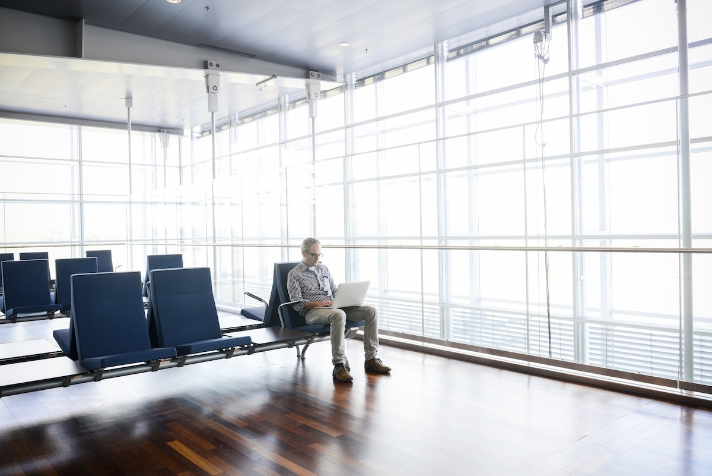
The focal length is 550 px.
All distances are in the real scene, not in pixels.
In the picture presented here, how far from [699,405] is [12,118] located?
12.4m

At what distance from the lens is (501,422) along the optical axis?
3664 millimetres

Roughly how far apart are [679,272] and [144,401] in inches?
167

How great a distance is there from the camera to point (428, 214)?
5.98 meters

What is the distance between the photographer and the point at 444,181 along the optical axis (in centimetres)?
576

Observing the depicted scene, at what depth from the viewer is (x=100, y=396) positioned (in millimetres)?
4434

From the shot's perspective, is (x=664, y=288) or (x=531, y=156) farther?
(x=531, y=156)

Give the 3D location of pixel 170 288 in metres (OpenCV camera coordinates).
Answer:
(-1.52, 0.41, 4.50)

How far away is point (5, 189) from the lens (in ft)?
39.9

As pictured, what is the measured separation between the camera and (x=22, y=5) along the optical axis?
19.9 ft

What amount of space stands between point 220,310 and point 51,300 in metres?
2.76

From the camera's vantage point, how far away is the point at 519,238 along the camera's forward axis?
5125mm

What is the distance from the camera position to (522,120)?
7242 millimetres

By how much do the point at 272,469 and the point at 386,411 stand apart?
1.16m

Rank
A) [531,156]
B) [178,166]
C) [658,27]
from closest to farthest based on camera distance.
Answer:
[531,156] < [658,27] < [178,166]

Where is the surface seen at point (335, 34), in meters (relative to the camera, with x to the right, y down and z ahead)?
(-0.26, -2.61, 7.02)

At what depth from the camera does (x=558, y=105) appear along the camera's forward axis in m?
6.85

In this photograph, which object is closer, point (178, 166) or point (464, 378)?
point (464, 378)

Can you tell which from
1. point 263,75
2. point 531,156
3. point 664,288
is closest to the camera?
point 664,288

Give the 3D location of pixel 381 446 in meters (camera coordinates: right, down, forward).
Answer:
(0.15, 1.25, 3.28)

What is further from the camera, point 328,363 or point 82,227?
point 82,227

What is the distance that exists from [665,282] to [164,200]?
891 centimetres

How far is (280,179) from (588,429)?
531 cm
